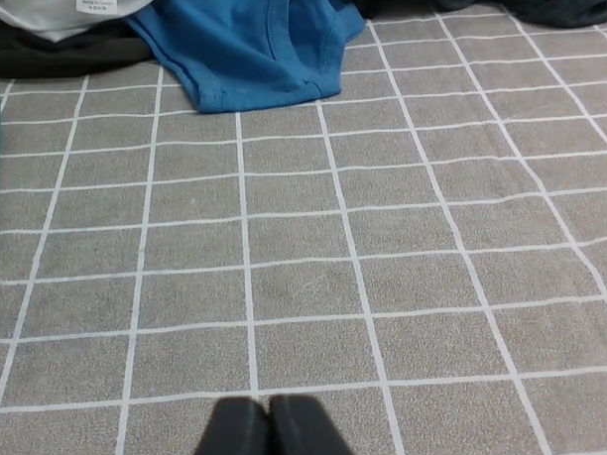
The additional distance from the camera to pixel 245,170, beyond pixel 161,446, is 0.158 metres.
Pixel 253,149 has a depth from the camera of 0.491 metres.
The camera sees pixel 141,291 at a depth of 0.388 metres.
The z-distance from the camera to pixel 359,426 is 0.321 metres.
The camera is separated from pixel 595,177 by 0.456 metres.
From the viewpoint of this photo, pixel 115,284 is 0.393 metres away.
